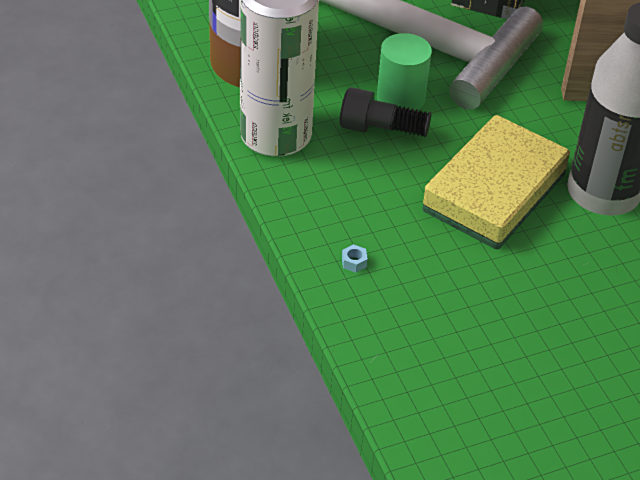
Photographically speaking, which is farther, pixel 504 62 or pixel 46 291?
pixel 46 291

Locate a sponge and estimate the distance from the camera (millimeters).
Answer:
(495,181), 971 millimeters

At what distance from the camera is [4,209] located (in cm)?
197.7

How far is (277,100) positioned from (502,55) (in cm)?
20.2

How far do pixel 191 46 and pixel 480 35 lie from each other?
228 millimetres

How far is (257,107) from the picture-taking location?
98.0 cm

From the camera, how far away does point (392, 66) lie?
3.361 feet

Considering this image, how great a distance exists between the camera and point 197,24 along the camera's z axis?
111.7 centimetres

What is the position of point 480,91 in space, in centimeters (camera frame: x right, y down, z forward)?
(12.1, -11.2, 104.4)

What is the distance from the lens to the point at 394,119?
1.021 metres

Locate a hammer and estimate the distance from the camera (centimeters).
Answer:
(456, 41), 108.4 centimeters

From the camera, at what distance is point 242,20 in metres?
0.941

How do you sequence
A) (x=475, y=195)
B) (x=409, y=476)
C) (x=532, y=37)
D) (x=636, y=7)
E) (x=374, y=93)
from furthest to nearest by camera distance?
(x=532, y=37)
(x=374, y=93)
(x=475, y=195)
(x=636, y=7)
(x=409, y=476)

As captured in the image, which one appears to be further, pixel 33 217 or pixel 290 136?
pixel 33 217

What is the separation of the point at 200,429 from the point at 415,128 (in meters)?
0.809

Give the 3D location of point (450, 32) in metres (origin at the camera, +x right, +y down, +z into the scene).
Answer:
(0.102, -0.162, 1.086)

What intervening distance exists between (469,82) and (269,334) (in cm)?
85.5

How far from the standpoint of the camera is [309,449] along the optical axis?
1718mm

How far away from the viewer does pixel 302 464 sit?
67.01 inches
